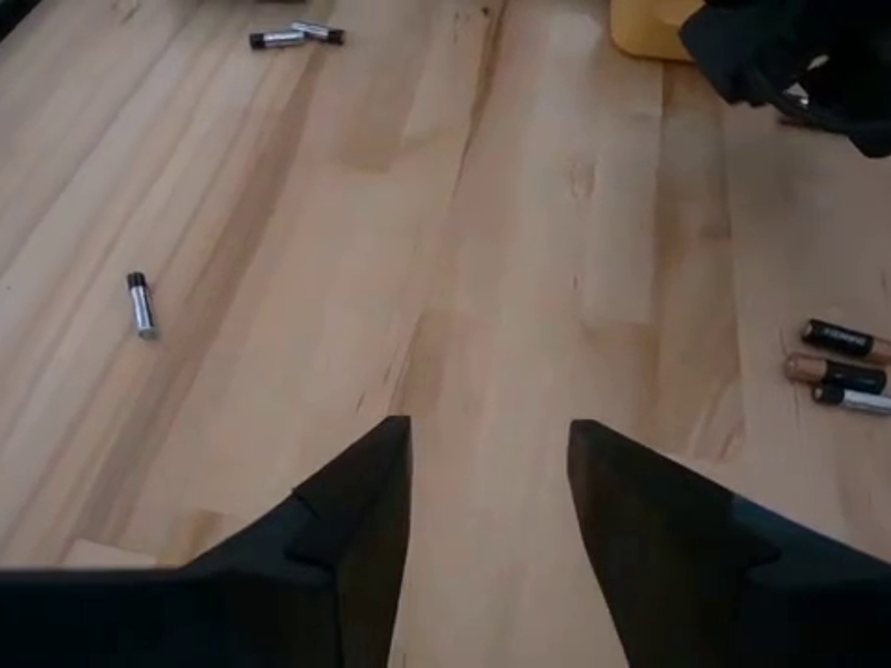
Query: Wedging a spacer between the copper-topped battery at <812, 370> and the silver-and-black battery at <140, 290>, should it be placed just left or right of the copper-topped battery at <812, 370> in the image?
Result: Left.
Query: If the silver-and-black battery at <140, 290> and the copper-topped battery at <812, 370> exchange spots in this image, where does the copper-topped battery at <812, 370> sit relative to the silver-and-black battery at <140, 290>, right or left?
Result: Left.
